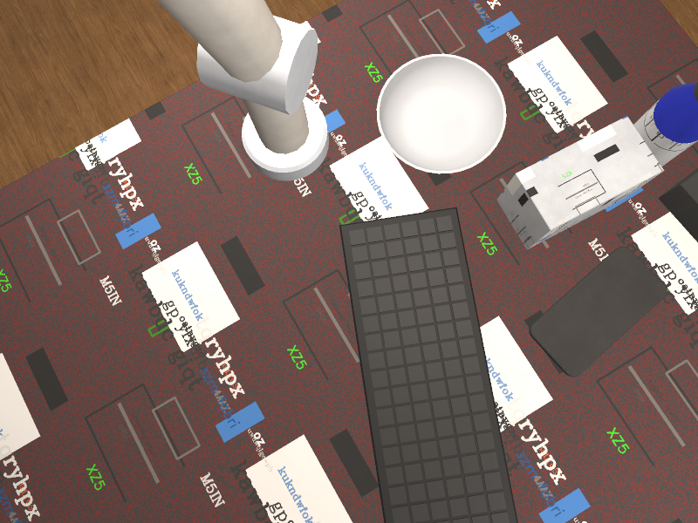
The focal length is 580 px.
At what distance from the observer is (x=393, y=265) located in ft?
2.038

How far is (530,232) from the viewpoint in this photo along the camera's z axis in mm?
603

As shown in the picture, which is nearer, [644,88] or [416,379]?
[416,379]

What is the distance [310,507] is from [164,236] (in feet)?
1.084

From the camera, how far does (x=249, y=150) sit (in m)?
0.634

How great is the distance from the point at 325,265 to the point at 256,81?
23.4cm

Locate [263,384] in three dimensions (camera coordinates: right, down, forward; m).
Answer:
(-0.090, 0.131, 0.618)

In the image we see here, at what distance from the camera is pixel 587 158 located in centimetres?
56.5

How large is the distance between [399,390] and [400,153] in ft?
0.833

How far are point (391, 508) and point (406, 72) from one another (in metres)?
0.465

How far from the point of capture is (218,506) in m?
0.595

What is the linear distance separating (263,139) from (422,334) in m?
0.263

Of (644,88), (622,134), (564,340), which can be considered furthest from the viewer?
(644,88)

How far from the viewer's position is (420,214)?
63.4 cm

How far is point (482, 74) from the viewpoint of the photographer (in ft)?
2.126

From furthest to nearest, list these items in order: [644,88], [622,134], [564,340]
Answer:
[644,88], [564,340], [622,134]

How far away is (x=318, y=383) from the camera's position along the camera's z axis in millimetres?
616

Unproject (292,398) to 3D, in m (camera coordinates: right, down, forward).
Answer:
(-0.059, 0.145, 0.614)

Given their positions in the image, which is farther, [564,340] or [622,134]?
[564,340]

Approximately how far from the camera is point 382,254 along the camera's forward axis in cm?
62.4

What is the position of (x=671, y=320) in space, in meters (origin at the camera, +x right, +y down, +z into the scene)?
(0.341, 0.062, 0.617)

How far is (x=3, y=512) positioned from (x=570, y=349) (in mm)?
610
